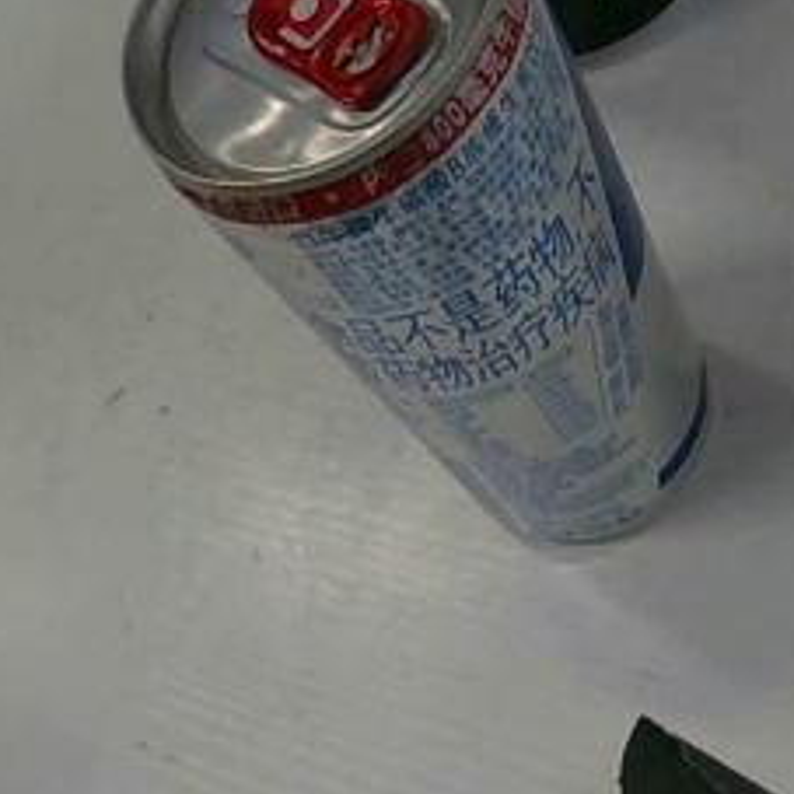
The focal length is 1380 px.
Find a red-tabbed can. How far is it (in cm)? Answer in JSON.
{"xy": [417, 183], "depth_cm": 16.1}
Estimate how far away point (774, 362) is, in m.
0.264
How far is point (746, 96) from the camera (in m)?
0.282
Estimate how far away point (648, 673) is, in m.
0.257
